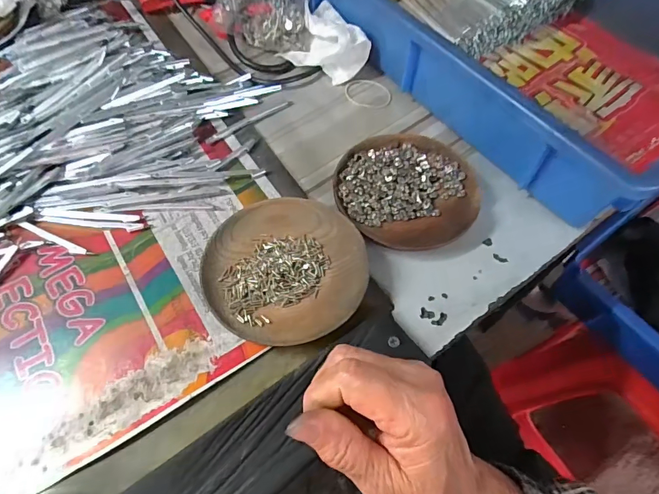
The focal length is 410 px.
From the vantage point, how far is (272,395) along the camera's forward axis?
0.823 ft

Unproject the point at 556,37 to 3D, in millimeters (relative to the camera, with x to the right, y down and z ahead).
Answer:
(255, -235, 455)

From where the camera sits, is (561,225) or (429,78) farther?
(429,78)

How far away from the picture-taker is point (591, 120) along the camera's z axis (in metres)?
0.385

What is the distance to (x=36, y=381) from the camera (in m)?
0.259

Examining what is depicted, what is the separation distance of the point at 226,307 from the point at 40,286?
0.141 m

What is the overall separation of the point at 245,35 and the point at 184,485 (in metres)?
0.420

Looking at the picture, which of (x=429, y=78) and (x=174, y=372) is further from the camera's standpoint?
(x=429, y=78)

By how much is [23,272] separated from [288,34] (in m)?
0.327

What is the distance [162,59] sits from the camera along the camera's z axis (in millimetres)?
378

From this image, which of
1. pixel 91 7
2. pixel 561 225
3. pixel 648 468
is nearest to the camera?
pixel 561 225

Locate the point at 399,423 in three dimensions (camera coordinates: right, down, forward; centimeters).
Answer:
(3.2, 7.9, 18.3)

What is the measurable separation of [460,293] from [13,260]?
0.332 meters

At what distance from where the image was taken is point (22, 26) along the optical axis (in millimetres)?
432

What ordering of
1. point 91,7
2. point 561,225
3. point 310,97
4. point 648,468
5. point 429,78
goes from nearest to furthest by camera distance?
1. point 561,225
2. point 429,78
3. point 310,97
4. point 91,7
5. point 648,468

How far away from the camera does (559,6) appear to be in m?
0.459

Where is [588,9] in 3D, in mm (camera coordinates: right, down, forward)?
(295, -271, 462)

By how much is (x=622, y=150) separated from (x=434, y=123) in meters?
0.172

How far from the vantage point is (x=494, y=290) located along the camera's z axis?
0.301m

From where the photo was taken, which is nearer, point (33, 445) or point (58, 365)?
point (33, 445)

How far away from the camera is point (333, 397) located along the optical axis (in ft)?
0.626

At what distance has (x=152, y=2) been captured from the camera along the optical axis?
1.538 feet

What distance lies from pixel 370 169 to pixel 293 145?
85 mm
